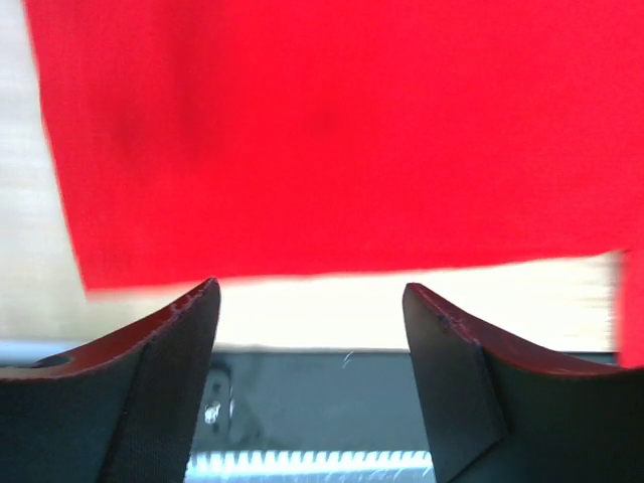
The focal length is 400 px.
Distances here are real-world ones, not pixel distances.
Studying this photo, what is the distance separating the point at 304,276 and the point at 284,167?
0.243ft

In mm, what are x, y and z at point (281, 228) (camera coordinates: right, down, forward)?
(-26, -9, 248)

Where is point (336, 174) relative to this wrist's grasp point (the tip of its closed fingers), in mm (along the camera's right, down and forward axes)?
(12, -60, 89)

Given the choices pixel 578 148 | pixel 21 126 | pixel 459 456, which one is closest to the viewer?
pixel 459 456

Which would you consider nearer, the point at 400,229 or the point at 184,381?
the point at 184,381

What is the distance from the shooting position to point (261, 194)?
237mm

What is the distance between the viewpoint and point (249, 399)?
0.980ft

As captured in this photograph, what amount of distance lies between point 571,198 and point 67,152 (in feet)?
1.024

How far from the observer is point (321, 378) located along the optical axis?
0.985ft

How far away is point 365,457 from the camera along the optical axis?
34.1cm

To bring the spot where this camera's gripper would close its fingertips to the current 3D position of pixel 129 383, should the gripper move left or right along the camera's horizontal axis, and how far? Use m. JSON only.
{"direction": "left", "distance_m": 0.035}

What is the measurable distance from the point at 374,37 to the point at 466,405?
190mm

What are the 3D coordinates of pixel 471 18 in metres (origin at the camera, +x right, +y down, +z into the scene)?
(0.080, -0.122, 0.212)

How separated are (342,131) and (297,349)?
0.515ft

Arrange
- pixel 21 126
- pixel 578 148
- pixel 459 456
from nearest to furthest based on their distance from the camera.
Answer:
pixel 459 456 → pixel 21 126 → pixel 578 148

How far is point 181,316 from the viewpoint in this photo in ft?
0.359

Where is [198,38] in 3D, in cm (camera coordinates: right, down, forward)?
(-6.3, -10.4, 19.9)

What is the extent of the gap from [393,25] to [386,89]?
0.032 metres

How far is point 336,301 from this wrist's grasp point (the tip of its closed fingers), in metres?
0.129

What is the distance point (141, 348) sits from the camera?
86 millimetres

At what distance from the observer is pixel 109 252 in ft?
0.787

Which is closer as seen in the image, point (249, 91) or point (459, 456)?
point (459, 456)

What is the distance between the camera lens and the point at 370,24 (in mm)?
207

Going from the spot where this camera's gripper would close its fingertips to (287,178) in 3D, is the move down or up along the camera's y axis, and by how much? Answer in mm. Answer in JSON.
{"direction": "up", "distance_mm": 57}

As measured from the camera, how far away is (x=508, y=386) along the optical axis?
0.072 metres

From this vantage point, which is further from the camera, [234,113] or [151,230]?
[151,230]
